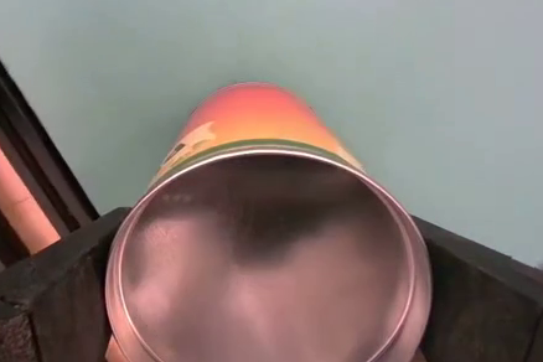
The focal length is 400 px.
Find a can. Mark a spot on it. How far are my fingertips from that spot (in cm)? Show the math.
Where the fingertips would meet: at (257, 225), depth: about 11.0 cm
Can: at (268, 243), depth: about 9.5 cm
Forward = object depth - fingertip depth = 9.5 - 11.0 = -1.5 cm
Right of the fingertips: about 0.1 cm
Down from the fingertips: about 0.2 cm
Total distance = sqrt(forward^2 + right^2 + down^2) = sqrt((-1.5)^2 + 0.1^2 + 0.2^2) = 1.5 cm
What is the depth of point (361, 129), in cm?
19.4
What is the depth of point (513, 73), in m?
0.18
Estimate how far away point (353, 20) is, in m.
0.18
